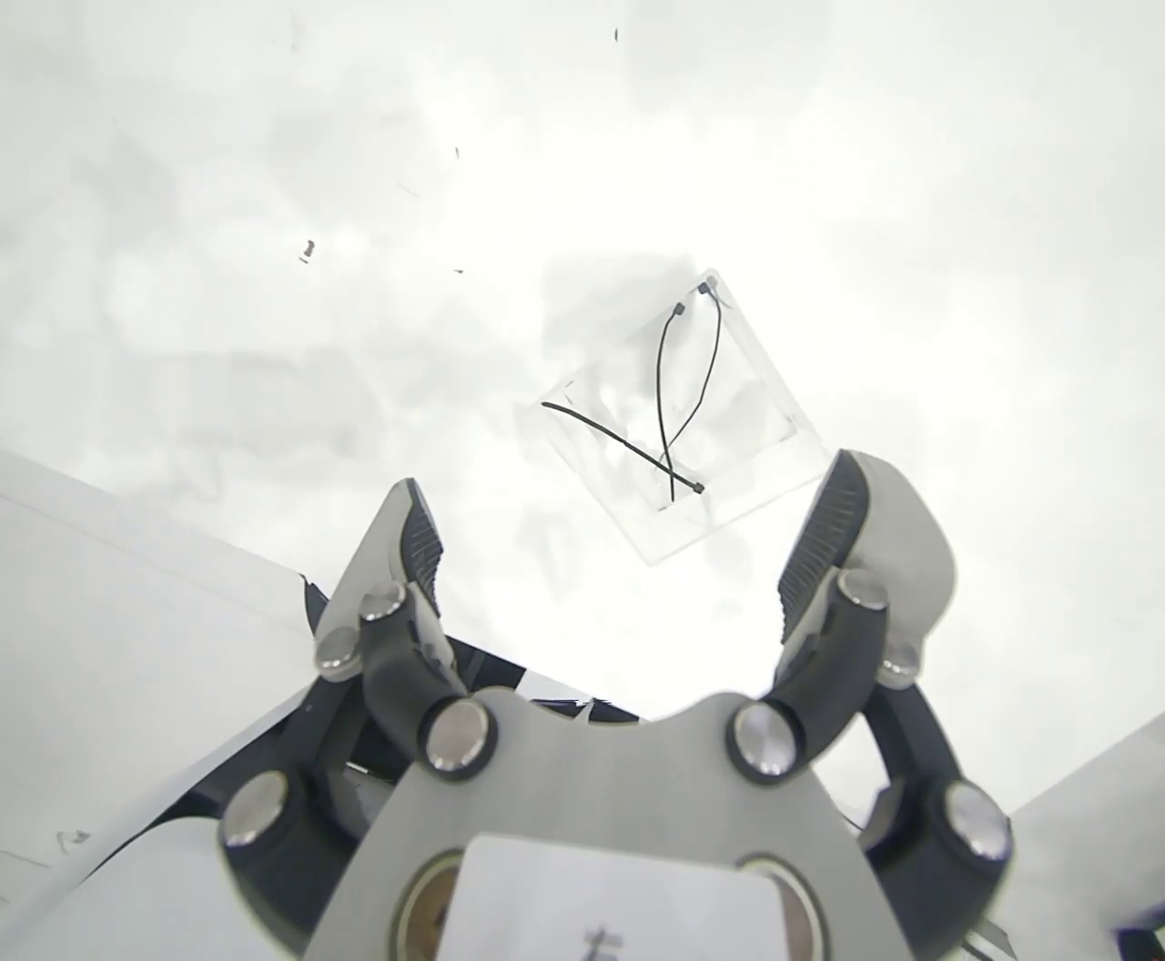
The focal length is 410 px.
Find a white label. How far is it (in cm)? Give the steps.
Location: (523, 899)
Edges: (453, 897), (779, 897)
Size in pixels = 779 − 453 = 326 px
True size ≈ 3.7 cm
Depth = focal length × true size ÷ size in pixels = 410 × 3.7 ÷ 326 = 4.7 cm
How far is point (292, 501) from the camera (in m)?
0.26
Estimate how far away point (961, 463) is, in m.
0.19
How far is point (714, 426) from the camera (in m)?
0.20
